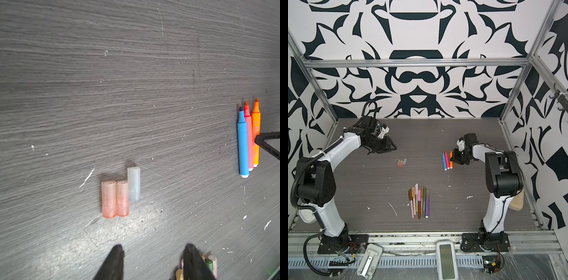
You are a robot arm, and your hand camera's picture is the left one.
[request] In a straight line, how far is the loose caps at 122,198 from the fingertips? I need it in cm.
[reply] Around 11 cm
